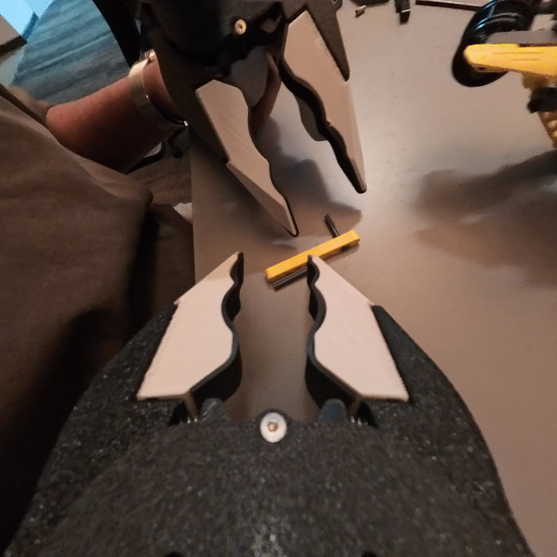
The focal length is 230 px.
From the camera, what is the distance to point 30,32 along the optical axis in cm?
277.8

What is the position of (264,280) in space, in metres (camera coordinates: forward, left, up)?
(0.176, 0.010, -0.001)

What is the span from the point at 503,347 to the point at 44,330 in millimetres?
249

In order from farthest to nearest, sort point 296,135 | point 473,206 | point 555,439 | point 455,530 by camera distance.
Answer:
1. point 296,135
2. point 473,206
3. point 555,439
4. point 455,530

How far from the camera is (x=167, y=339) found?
7.8cm

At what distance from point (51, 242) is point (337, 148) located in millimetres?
190

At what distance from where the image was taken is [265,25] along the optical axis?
12.9 cm

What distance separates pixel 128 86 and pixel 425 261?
0.958 ft

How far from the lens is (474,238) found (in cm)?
15.2

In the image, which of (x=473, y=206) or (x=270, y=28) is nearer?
(x=270, y=28)

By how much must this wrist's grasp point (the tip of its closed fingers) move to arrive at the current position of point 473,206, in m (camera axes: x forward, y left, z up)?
(0.007, -0.133, 0.035)

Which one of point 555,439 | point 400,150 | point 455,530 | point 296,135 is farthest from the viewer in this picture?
point 296,135

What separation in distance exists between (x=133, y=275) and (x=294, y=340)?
0.459ft

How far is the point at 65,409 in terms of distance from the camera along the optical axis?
133 mm

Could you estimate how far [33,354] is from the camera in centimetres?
11.8

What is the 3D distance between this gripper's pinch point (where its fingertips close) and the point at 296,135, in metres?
0.14

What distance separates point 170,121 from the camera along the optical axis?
229 mm

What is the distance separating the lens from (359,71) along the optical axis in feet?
0.75

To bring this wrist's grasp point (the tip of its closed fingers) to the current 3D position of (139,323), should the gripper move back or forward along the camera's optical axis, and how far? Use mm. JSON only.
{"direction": "forward", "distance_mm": 26}

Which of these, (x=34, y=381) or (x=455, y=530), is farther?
(x=34, y=381)

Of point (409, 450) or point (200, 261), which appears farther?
point (200, 261)

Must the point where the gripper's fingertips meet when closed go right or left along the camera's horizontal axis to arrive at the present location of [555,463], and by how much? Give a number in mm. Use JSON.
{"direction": "right", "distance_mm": 130}

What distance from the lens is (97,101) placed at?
23.6 cm

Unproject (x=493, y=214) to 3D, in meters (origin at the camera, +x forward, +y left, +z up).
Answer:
(0.154, -0.142, 0.042)

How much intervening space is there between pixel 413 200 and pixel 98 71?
2949mm

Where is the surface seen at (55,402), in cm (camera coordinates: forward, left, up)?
(12.7, 12.1, -6.8)

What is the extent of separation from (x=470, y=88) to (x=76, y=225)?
1.045 ft
